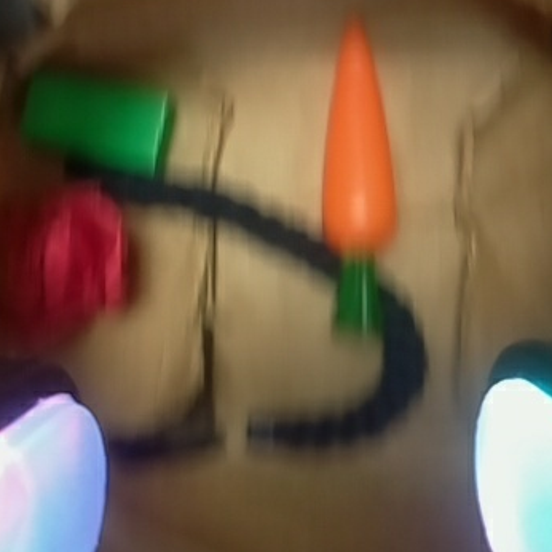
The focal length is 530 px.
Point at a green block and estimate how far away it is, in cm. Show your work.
Location: (109, 123)
Edge pixels: (26, 107), (170, 135)
Apparent span = √((170 - 26)² + (135 - 107)²) = 147 px
Real span ≈ 6.1 cm
Depth = focal length × real span / apparent span = 530 × 6.1 / 147 = 22.0 cm
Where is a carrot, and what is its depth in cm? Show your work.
Location: (358, 150)
Edge pixels: (324, 175), (393, 175)
Apparent span = 393 - 324 = 69 px
Real span ≈ 2.6 cm
Depth = focal length × real span / apparent span = 530 × 2.6 / 69 = 20.0 cm
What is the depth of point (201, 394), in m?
0.218
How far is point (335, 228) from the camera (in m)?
0.199
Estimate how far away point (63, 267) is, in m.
0.187
